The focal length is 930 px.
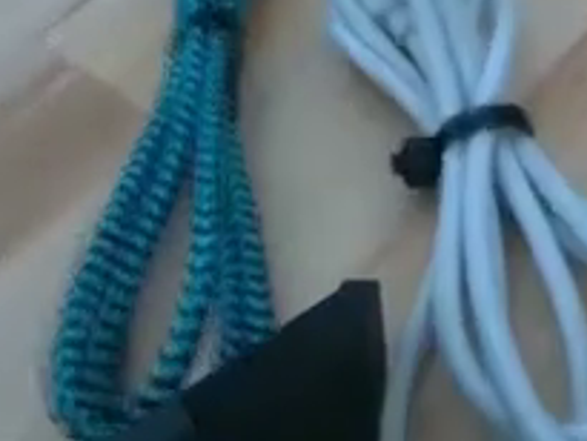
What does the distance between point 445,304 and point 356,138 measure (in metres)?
0.038

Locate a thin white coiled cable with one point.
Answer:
(528, 279)

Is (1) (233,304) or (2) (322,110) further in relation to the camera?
(2) (322,110)

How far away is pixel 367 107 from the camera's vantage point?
146 mm

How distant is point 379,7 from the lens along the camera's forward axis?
14.7cm

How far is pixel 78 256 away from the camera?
0.466 feet

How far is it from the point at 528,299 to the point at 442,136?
0.025m

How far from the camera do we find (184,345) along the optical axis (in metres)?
0.120

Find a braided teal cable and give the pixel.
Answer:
(178, 181)

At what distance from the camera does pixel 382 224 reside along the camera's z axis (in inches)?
5.16

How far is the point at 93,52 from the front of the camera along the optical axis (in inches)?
6.67

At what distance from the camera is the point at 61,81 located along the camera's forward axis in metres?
0.166

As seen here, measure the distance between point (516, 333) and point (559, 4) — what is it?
6.3 cm

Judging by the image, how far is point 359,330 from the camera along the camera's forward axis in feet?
0.307

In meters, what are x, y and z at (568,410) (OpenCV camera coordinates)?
(0.033, 0.023, 0.108)

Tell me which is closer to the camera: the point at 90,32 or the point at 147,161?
the point at 147,161

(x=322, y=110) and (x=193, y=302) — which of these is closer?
(x=193, y=302)

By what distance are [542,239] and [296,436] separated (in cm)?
5.2

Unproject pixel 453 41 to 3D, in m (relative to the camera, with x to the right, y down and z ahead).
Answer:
(0.024, -0.027, 0.136)
